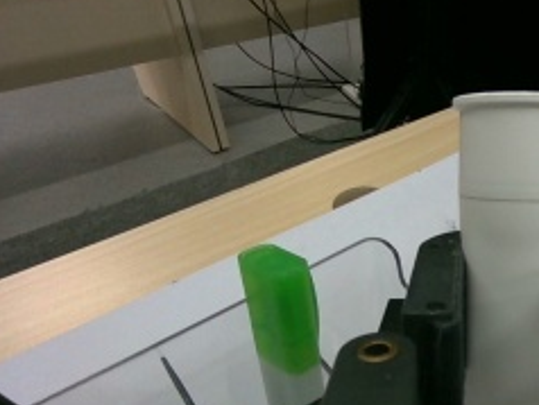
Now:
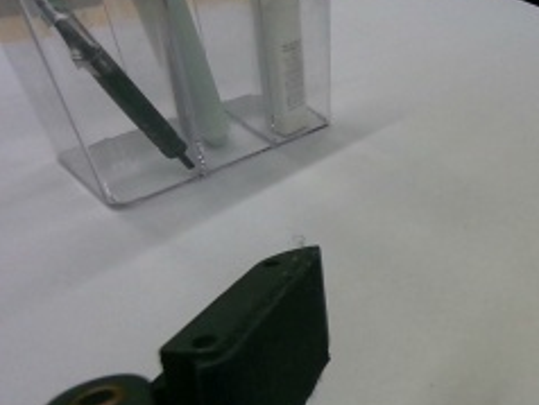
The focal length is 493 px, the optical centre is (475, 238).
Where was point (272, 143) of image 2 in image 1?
out of view
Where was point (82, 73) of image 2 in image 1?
out of view
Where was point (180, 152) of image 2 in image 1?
out of view
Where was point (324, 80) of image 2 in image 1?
out of view
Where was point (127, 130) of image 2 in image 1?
out of view
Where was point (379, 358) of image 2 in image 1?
out of view
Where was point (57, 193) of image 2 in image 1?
out of view
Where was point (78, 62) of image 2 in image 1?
out of view
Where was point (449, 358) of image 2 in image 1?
out of view
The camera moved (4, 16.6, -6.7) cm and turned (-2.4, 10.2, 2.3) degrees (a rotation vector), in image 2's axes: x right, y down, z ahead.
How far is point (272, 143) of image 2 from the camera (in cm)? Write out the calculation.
Match in image 1: out of view, so can't triangulate
Depth ~ 27.3 cm
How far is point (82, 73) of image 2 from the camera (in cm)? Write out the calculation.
Match in image 1: out of view, so can't triangulate
Depth ~ 18.1 cm
